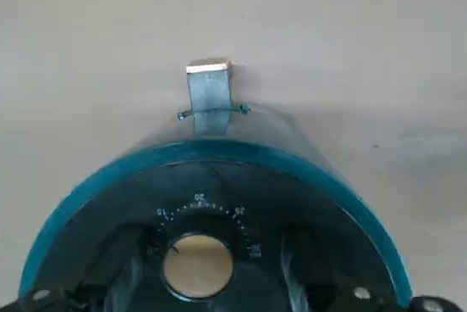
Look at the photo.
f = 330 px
the knob at (198, 264) - width = 0.031 m
